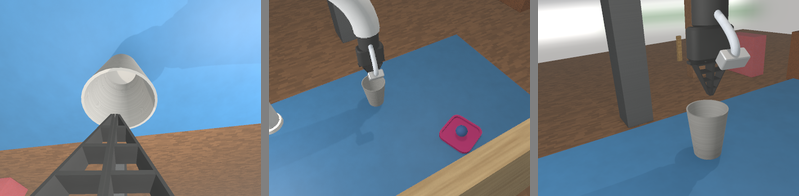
how far is the cup at pixel <119, 92> from the surface at <214, 78> in real life
(Unit: cm) Answer: Somewhere around 19.7 centimetres.
Give me the depth of the cup at pixel <119, 92>. (Unit: cm) Answer: Looks like 22.1 centimetres.
Distance from camera to the surface at <155, 2>: does it exceed 8 centimetres? Answer: Yes.
In this picture, how far from the camera is the surface at <207, 133> in cm? Answer: The camera is 129.8 centimetres from the surface at <207, 133>.
Identify the one closer to the camera: the surface at <237, 113> or the surface at <64, 9>. Answer: The surface at <64, 9>, by the look of it.
how far between the surface at <201, 171> and the surface at <155, 2>
(Unit: cm) Answer: ~226.0 centimetres
Of the surface at <214, 78> and the surface at <138, 90>, which has the smaller depth? Answer: The surface at <138, 90> is nearer the lens.
How far is the surface at <237, 113> to the surface at <207, 133> in cm? Answer: The distance is about 119.0 centimetres.
